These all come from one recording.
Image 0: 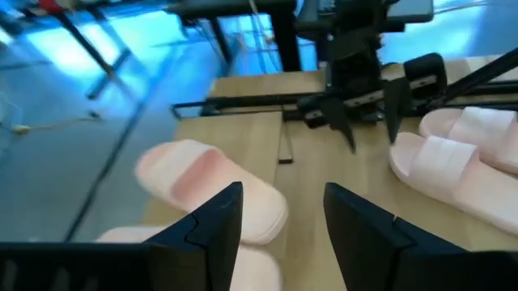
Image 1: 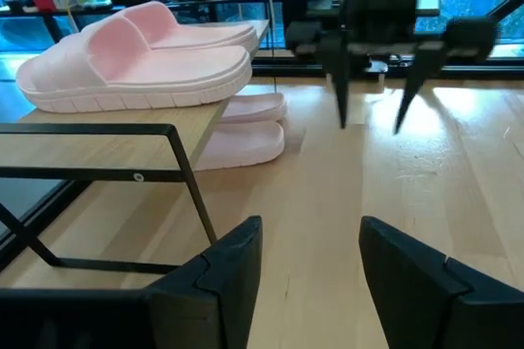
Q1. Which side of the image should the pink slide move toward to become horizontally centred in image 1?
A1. right

